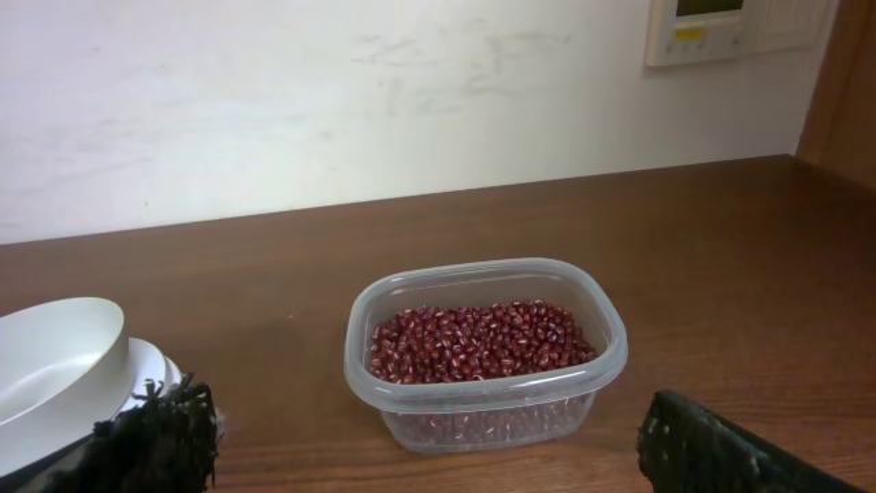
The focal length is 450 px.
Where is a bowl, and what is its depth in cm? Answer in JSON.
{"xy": [460, 416], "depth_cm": 24.2}
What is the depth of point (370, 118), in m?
0.568
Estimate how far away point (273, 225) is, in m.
0.585
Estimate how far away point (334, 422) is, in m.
0.302
